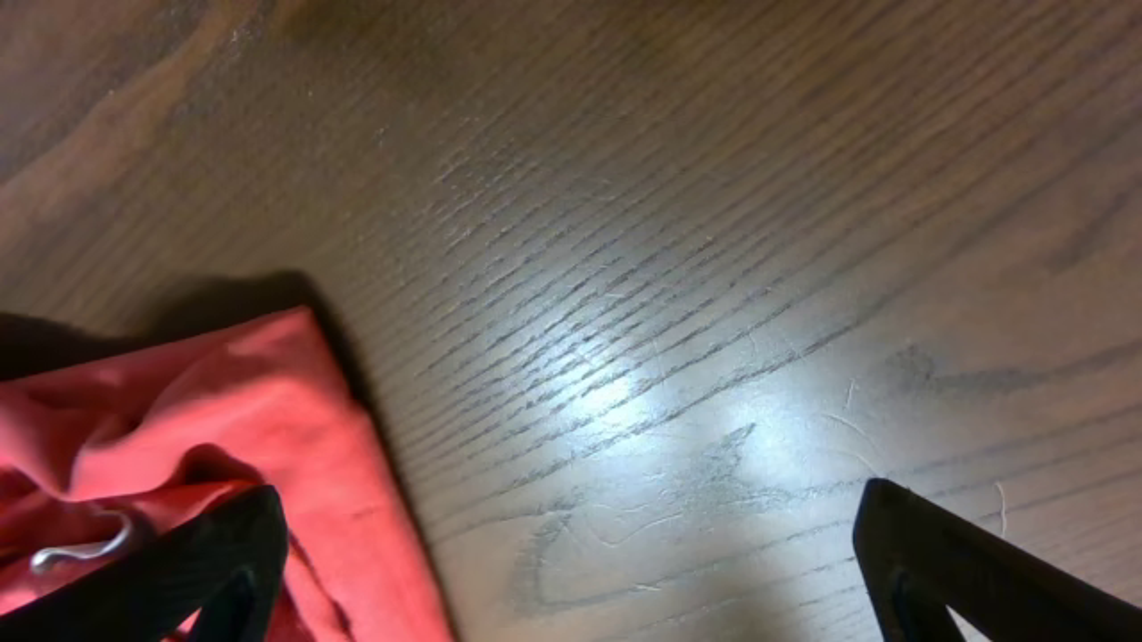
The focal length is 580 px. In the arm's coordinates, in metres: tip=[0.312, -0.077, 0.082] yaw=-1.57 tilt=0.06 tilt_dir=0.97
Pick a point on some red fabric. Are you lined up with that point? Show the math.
Red fabric: at (145, 430)
Going straight down, the gripper lands at: (582, 314)
Gap right in the image ≈ -0.141 m
Gap up in the image ≈ -0.038 m
Image right, in the arm's axes = (cos(yaw), sin(yaw)) = (cos(-1.57), sin(-1.57)) = (0.001, -1.000)
Image up, in the arm's axes = (-sin(yaw), cos(yaw)) = (1.000, 0.001)
Move = gap right * image right + gap up * image up = -0.141 * (0.001, -1.000) + (-0.038) * (1.000, 0.001) = (-0.038, 0.141) m
New position = tip + move = (0.312, -0.077) + (-0.038, 0.141) = (0.274, 0.064) m
Distance to move = sqrt((-0.038)^2 + 0.141^2) = 0.146 m
Lined up (within 0.02 m)? 0.146 >= 0.02, so no
